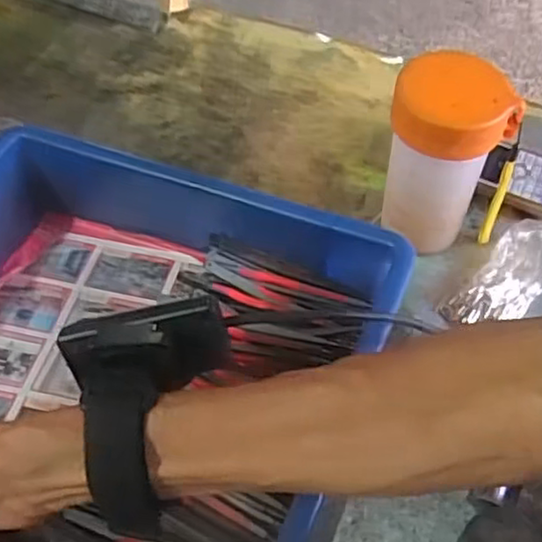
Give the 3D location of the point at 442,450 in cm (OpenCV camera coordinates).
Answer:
(6.4, 6.7, 24.4)

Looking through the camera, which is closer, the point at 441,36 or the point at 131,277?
the point at 131,277

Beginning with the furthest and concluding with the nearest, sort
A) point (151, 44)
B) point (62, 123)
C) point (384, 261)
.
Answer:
point (151, 44), point (62, 123), point (384, 261)

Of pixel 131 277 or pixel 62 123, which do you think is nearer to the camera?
pixel 131 277

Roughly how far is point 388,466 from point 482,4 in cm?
162.9

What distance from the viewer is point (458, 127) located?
382mm

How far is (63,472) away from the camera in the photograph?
25.5cm

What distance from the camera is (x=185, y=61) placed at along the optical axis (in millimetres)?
627

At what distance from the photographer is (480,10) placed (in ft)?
5.305

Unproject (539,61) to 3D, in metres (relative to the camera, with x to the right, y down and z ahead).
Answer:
(0.612, -0.478, 1.499)

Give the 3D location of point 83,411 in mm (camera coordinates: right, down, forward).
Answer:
(-70, 53, 257)

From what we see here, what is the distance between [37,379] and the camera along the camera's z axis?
433 mm

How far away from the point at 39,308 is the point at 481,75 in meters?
0.323

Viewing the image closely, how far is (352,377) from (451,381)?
0.122 ft

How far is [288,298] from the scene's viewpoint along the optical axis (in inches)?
16.50

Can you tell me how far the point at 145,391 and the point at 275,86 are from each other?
40.6cm

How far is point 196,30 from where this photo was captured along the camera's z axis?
2.126 feet

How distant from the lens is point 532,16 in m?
1.588

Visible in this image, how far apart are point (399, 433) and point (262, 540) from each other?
0.132 metres

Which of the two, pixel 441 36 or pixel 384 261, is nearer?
pixel 384 261

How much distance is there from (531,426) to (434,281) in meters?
0.245

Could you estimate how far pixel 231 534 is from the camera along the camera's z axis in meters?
0.340

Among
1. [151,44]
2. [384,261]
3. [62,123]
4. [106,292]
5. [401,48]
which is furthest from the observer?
[401,48]
